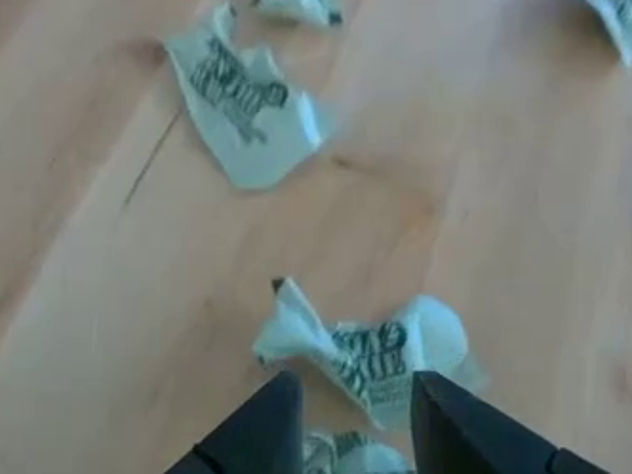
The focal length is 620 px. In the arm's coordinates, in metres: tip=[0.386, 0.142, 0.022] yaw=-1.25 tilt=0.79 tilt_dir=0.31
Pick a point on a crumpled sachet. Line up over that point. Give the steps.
Crumpled sachet: at (364, 349)
Where the gripper would land: (360, 433)
Error right in the picture ≈ 0.002 m
Error up in the picture ≈ 0.019 m
Picture right, in the arm's axes = (cos(yaw), sin(yaw)) = (cos(-1.25), sin(-1.25)) = (0.315, -0.949)
Picture up, in the arm's axes = (-sin(yaw), cos(yaw)) = (0.949, 0.315)
Move = error right × picture right + error up × picture up = 0.002 × (0.315, -0.949) + 0.019 × (0.949, 0.315) = (0.019, 0.004) m
Goal = tip + move = (0.386, 0.142) + (0.019, 0.004) = (0.405, 0.146) m
Length of the move = √(0.019² + 0.004²) = 0.019 m
Lined up before moving (within 0.02 m)? 0.019 < 0.02, so yes
